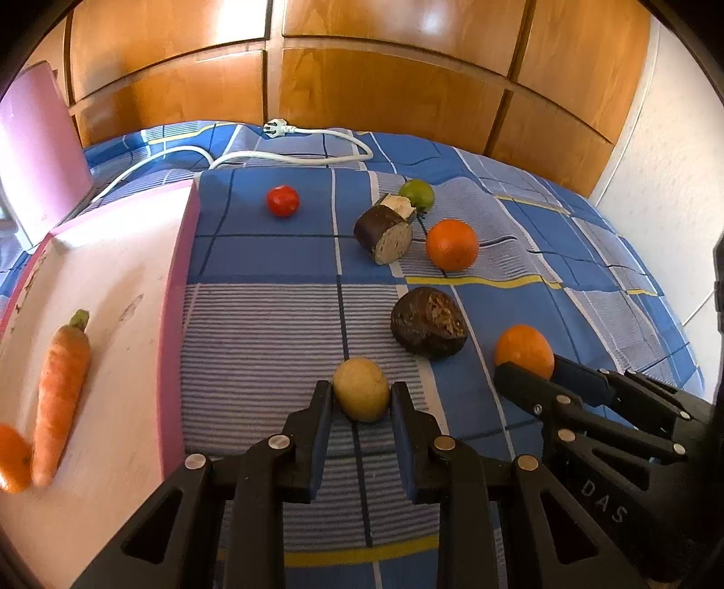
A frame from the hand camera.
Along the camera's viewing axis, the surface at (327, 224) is 21.2cm out.
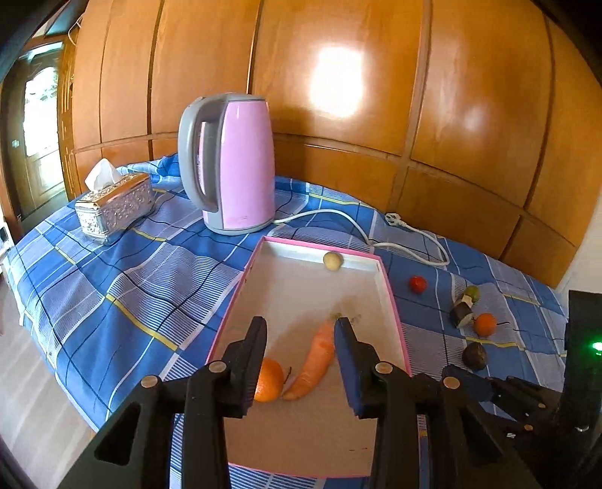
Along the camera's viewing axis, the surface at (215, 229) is 39.7cm out.
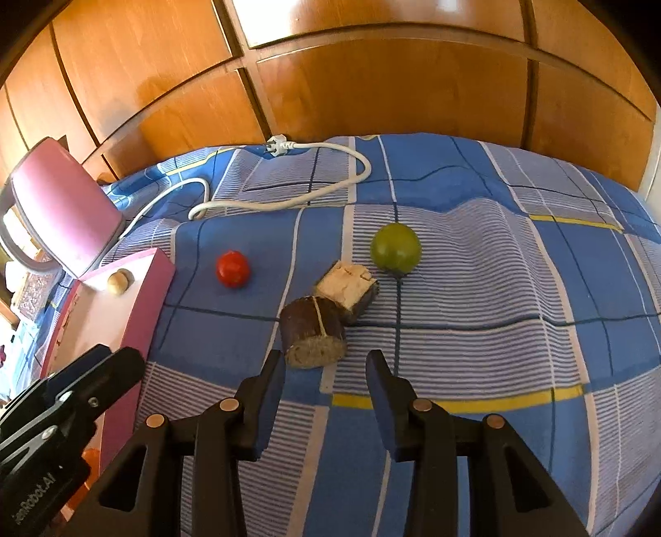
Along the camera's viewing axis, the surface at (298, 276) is 17.8cm out.
